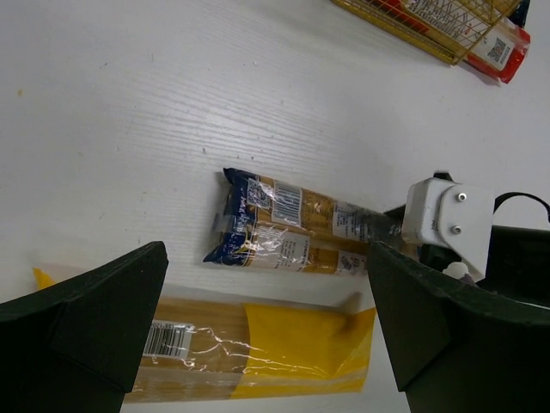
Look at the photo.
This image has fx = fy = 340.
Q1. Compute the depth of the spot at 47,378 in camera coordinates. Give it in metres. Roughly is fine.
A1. 0.08 metres from the camera.

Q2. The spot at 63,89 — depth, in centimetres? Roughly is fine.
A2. About 23 centimetres from the camera.

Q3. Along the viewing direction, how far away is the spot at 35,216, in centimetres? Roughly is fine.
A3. Approximately 22 centimetres.

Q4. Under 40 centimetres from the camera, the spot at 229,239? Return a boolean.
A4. True

